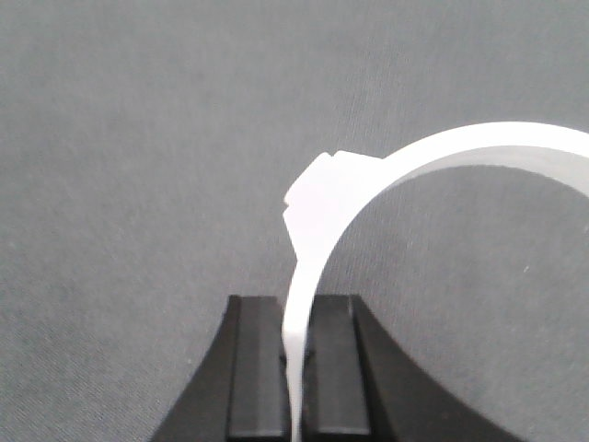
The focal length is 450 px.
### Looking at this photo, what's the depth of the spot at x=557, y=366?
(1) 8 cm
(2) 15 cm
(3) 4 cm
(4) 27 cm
(4)

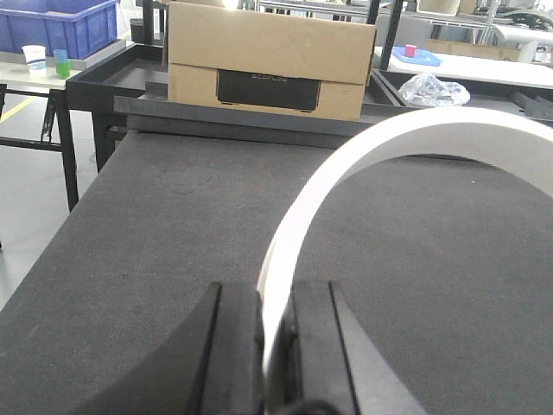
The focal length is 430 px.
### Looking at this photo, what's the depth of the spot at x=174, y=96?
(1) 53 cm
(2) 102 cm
(2)

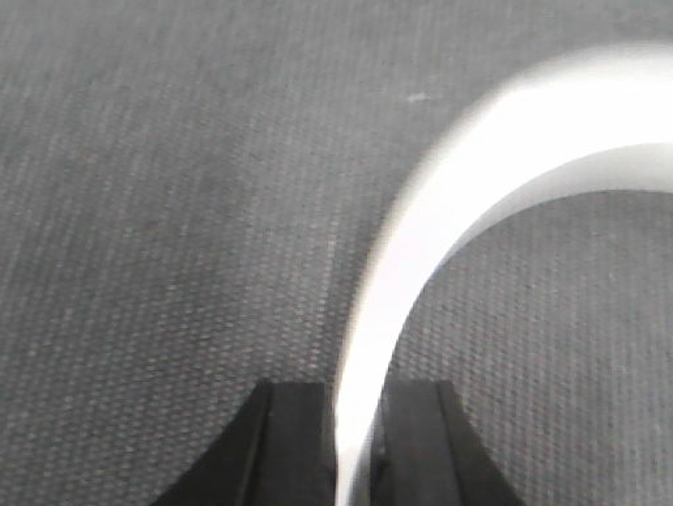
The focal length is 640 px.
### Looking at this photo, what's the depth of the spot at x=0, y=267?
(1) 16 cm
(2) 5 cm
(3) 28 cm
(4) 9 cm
(1)

